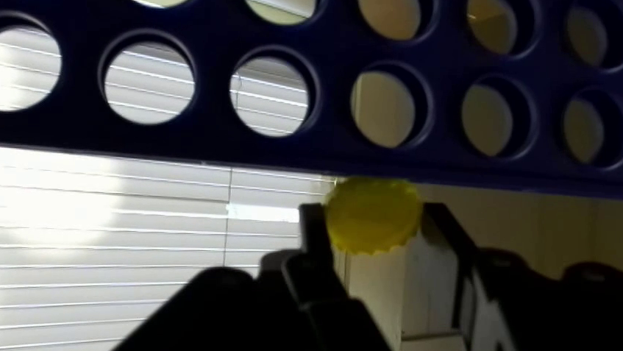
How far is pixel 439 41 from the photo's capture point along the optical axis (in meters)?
0.171

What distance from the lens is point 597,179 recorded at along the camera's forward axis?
182 millimetres

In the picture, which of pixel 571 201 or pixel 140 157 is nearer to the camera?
pixel 140 157

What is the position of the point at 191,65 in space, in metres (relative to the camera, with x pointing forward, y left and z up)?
(0.154, 0.035, 0.032)

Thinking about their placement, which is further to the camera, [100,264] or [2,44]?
[100,264]

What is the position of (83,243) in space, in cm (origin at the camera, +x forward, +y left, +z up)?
(59.3, 25.7, -7.7)

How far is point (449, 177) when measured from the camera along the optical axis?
0.558ft

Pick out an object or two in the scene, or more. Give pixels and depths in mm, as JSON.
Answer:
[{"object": "yellow disc", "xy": [372, 215], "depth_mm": 163}]

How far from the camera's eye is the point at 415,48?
0.169 meters

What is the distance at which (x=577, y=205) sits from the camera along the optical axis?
3.823ft

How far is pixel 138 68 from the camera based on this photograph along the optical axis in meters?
0.626

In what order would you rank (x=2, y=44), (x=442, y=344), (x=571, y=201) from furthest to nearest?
1. (x=571, y=201)
2. (x=442, y=344)
3. (x=2, y=44)

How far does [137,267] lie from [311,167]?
52.6 cm

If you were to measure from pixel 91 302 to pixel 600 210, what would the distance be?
1.045 metres

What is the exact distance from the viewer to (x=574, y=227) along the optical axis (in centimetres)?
115.7

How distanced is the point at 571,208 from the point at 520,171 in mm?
1087

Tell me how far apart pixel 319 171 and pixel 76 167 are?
0.502 meters

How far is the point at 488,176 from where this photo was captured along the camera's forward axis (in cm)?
17.4
